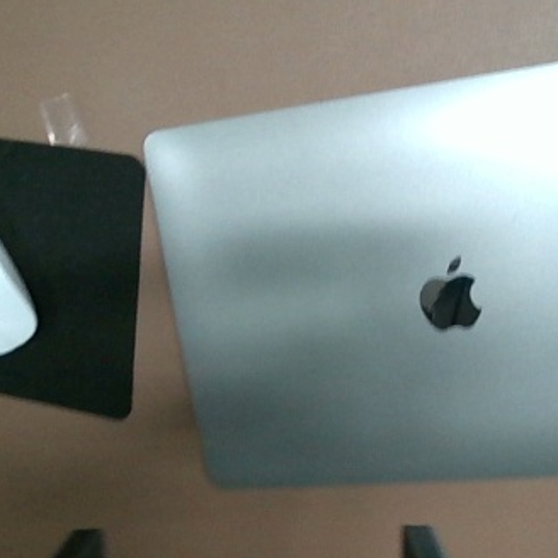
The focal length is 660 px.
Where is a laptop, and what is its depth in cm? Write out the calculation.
Pixel: (489, 276)
Edge pixels: (453, 81), (520, 475)
Size in pixels = sqrt((520 - 453)^2 + (475 - 81)^2) = 400 px
Physical size ≈ 21.1 cm
Distance from the camera = focal length * physical size / size in pixels = 660 * 21.1 / 400 = 34.8 cm
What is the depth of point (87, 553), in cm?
14.2
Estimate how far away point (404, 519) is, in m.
0.385
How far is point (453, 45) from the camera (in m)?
0.322
